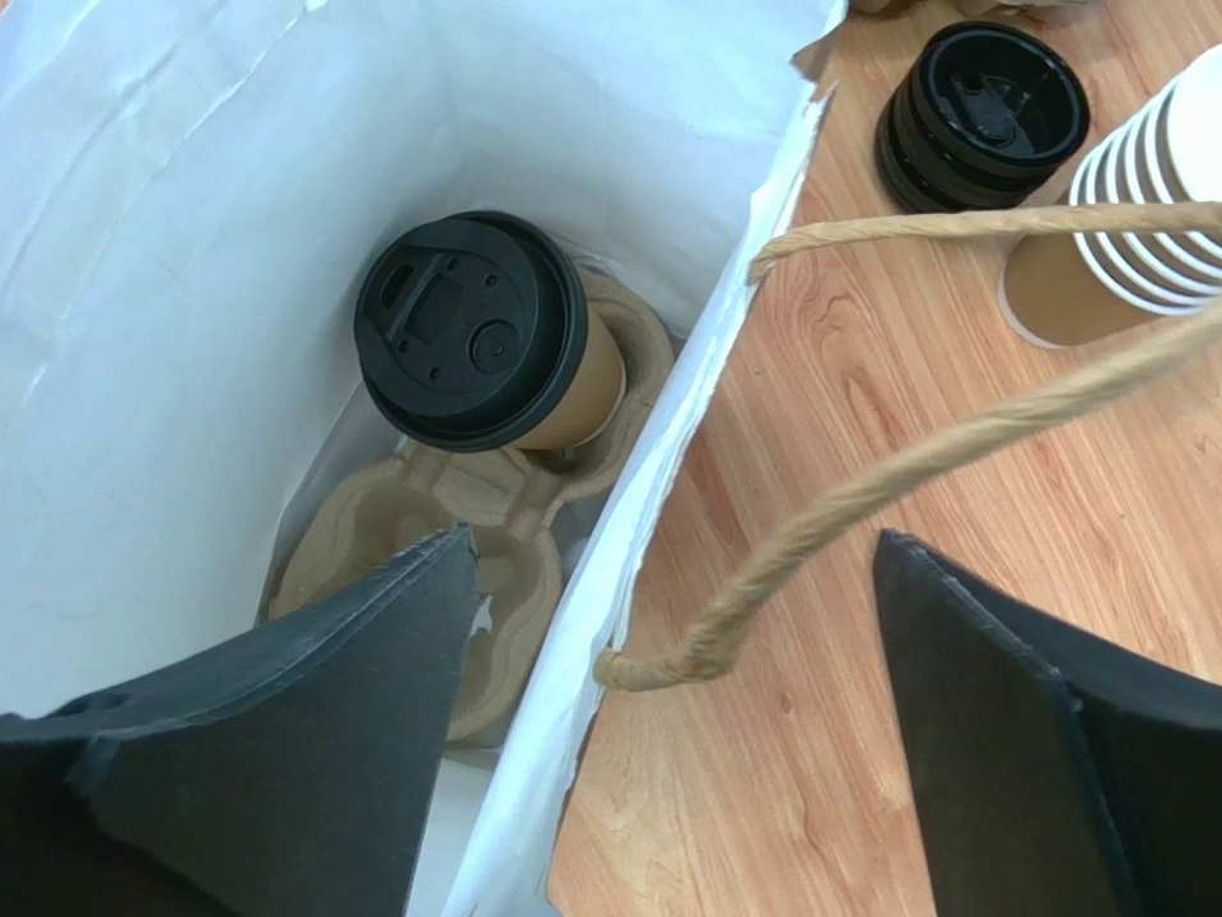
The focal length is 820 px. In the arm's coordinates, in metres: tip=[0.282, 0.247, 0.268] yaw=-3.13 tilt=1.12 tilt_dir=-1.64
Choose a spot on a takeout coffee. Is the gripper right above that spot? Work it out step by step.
Takeout coffee: at (494, 371)
Spot straight below the gripper: (586, 611)
Gap right in the picture ≈ -0.040 m
Gap up in the picture ≈ 0.075 m
Picture right, in the arm's axes = (cos(yaw), sin(yaw)) = (cos(-3.13), sin(-3.13)) = (-1.000, -0.012)
Picture up, in the arm's axes = (-sin(yaw), cos(yaw)) = (0.012, -1.000)
Move = gap right · picture right + gap up · picture up = -0.040 · (-1.000, -0.012) + 0.075 · (0.012, -1.000) = (0.041, -0.075) m
Goal = tip + move = (0.282, 0.247) + (0.041, -0.075) = (0.323, 0.172) m
Distance to move = √(0.041² + (-0.075)²) = 0.085 m
Lined up (within 0.02 m)? 0.085 ≥ 0.02, so no
